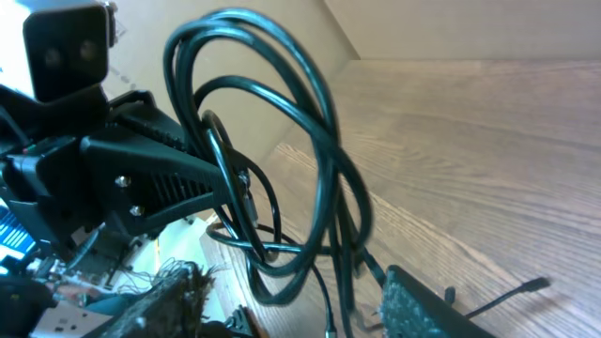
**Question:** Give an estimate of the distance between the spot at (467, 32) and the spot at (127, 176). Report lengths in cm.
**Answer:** 71 cm

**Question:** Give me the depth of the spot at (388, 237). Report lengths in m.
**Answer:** 0.55 m

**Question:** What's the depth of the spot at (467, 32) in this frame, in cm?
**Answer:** 63 cm

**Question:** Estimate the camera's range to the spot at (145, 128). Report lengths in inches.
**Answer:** 6 in

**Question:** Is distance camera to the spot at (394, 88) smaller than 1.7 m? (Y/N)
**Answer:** Y

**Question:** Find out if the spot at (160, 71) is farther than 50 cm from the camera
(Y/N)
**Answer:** Y

